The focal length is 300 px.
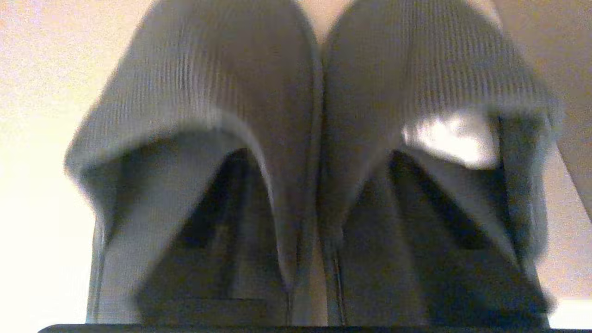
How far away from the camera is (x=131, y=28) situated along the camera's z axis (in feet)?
0.570

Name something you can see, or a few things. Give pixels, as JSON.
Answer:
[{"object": "slippers", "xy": [319, 152]}]

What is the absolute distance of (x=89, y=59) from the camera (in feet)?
0.561

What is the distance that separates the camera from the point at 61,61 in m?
0.170
